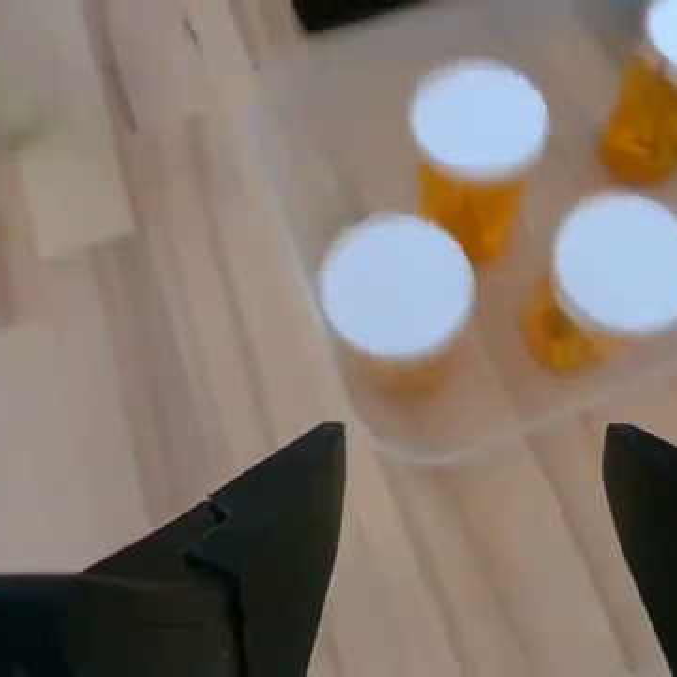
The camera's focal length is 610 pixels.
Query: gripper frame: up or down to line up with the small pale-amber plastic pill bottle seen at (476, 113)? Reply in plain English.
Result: For pointing at the small pale-amber plastic pill bottle seen at (476, 113), the required vertical shift in the gripper frame is up.
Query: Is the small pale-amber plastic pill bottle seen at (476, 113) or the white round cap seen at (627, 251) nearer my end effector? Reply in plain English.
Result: Checking the small pale-amber plastic pill bottle seen at (476, 113) against the white round cap seen at (627, 251), the one nearer my gripper is the white round cap.
